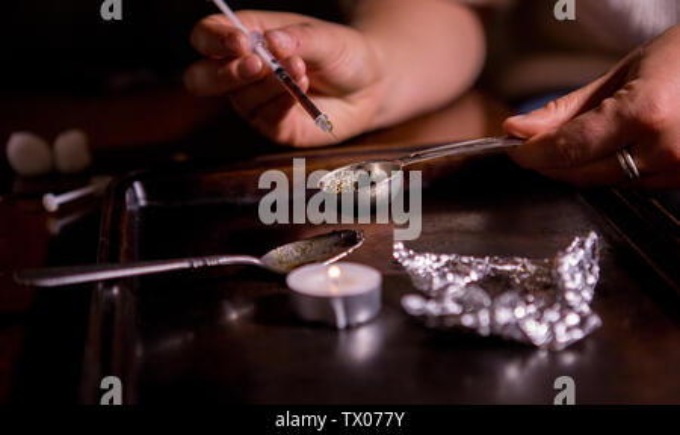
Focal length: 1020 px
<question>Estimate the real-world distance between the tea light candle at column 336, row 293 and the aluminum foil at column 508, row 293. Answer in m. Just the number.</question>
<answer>0.069</answer>
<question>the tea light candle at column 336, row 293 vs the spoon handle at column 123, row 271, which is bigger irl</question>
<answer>spoon handle</answer>
